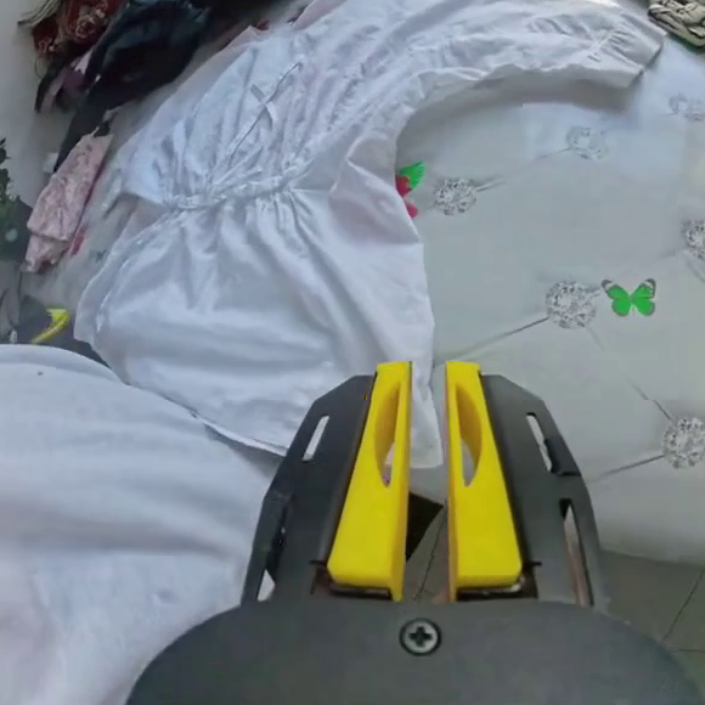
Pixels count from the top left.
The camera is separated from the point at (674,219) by 197 millimeters.
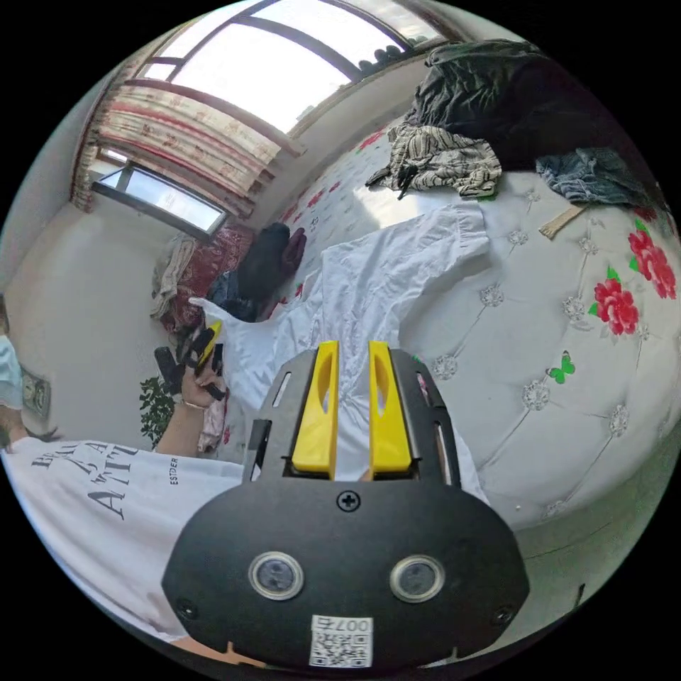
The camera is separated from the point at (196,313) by 1403 millimeters.
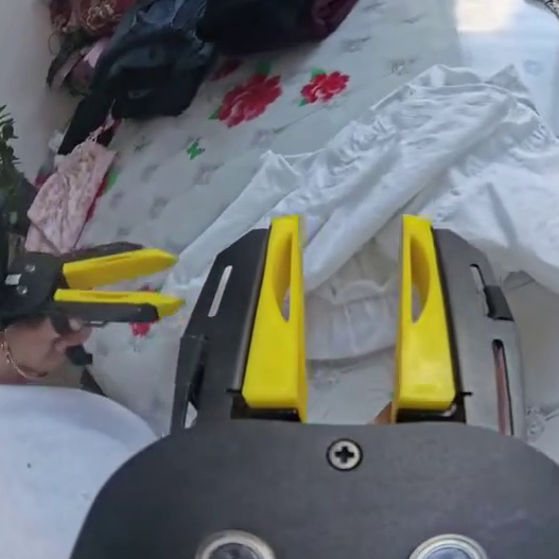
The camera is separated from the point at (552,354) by 219 millimeters.
